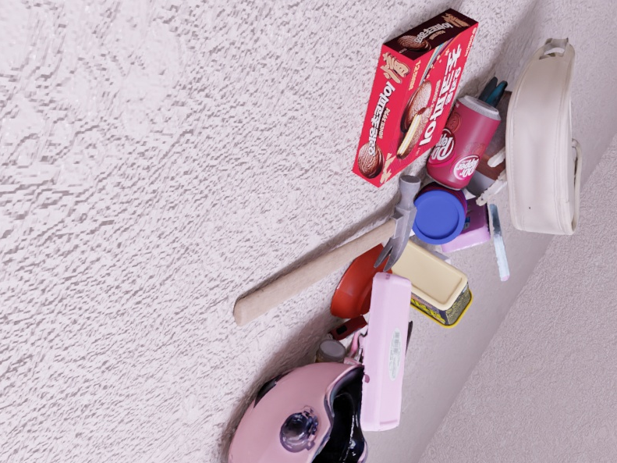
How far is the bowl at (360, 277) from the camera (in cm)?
99.9
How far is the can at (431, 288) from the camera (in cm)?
109.0
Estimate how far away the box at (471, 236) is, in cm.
110.7
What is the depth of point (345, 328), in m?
1.030
